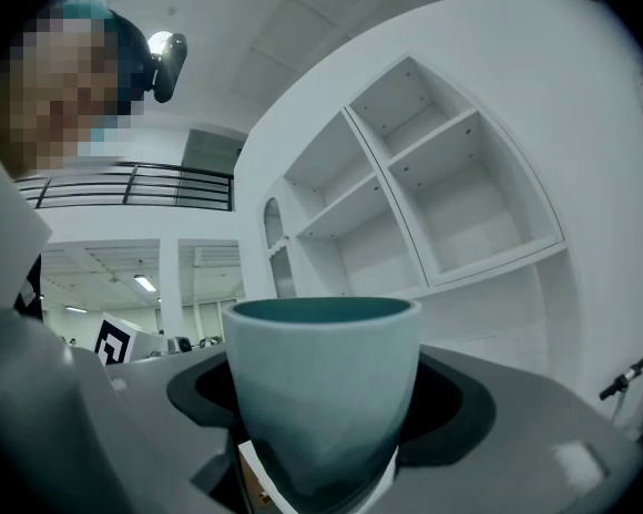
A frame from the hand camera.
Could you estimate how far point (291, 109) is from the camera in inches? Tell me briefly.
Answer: It's about 48.8 inches away.
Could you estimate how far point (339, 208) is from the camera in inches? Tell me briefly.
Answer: It's about 21.0 inches away.
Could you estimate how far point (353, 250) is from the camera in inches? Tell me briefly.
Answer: It's about 29.3 inches away.
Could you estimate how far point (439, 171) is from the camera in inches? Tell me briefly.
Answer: It's about 16.3 inches away.
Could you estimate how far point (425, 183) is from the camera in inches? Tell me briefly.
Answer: It's about 18.5 inches away.
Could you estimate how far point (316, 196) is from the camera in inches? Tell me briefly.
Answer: It's about 33.5 inches away.
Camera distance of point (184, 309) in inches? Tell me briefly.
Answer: Approximately 167.7 inches.
